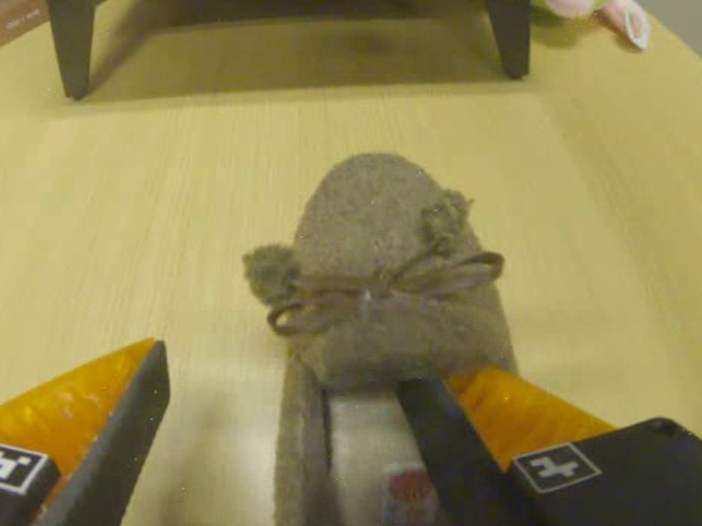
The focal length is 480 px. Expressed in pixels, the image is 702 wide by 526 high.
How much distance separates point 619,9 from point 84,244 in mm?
498

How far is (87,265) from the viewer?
218mm

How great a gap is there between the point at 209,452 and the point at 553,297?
0.544 feet

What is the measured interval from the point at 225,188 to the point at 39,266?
0.373ft

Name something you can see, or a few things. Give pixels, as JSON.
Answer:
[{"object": "brown fuzzy slipper", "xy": [376, 275]}]

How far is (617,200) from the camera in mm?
252

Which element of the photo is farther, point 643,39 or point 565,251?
point 643,39

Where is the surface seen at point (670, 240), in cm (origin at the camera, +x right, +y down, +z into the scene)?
(18.3, -0.4, 23.4)

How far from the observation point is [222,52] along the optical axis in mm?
339

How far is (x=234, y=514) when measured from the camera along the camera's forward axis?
15.7 cm

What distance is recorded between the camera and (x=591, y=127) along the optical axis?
0.956 ft

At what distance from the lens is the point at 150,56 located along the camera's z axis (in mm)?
334

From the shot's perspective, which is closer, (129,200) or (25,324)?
(25,324)

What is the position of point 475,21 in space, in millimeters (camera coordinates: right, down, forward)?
(122, -242, 378)

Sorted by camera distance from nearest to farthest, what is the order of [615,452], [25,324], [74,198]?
[615,452], [25,324], [74,198]

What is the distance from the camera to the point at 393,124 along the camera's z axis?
11.39 inches

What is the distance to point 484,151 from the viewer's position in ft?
0.903

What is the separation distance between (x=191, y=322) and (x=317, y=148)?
0.139 meters
